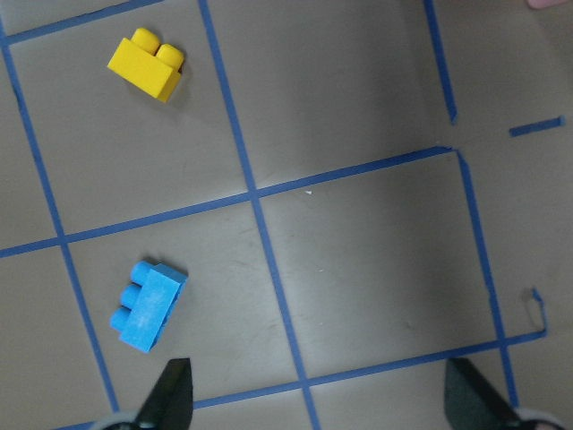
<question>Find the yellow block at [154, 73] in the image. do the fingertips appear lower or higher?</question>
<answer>The fingertips are lower in the image.</answer>
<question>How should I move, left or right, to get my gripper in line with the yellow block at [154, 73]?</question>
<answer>That's left.</answer>
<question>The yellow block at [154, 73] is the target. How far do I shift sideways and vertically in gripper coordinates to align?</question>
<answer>It's 6.2 inches left and 7.0 inches up.</answer>
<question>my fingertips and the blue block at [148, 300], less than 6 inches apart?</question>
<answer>no</answer>
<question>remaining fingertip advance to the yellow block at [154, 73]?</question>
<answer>Something like 12.0 inches.</answer>
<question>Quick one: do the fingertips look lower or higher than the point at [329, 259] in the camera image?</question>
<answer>In the camera image, the fingertips appear lower than the point at [329, 259].</answer>
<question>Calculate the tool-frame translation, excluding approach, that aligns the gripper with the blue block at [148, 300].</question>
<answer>Move 6.9 inches left and 2.8 inches down.</answer>
